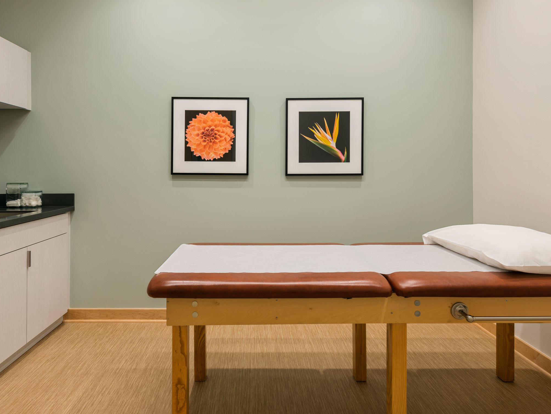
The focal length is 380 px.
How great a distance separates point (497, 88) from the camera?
2.74m

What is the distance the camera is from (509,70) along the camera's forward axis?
103 inches

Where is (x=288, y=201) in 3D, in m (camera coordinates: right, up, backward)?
(0.09, 0.05, -2.96)

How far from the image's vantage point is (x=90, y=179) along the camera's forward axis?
2.83m

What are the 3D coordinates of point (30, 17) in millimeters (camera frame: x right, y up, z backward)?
(-1903, 1470, -2705)

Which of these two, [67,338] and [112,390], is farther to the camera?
[67,338]

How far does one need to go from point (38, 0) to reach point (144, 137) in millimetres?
1346

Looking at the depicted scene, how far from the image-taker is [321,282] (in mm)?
1453

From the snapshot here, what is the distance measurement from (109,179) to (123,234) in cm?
44

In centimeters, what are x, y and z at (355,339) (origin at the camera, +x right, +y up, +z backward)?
(43, -72, -217)

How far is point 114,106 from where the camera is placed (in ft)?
9.21

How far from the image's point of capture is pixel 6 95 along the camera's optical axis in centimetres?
245

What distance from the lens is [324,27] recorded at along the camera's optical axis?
9.45 feet

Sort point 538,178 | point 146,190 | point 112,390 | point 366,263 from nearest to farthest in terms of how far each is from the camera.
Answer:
point 366,263 < point 112,390 < point 538,178 < point 146,190

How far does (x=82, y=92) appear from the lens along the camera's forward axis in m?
2.78

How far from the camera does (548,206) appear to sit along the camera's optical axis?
2.34 m

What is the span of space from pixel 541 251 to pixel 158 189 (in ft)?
7.75

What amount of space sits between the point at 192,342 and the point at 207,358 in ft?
0.92

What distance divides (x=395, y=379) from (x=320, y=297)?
0.46m

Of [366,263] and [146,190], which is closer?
[366,263]

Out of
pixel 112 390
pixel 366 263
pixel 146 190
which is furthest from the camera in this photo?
pixel 146 190

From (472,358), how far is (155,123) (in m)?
2.68
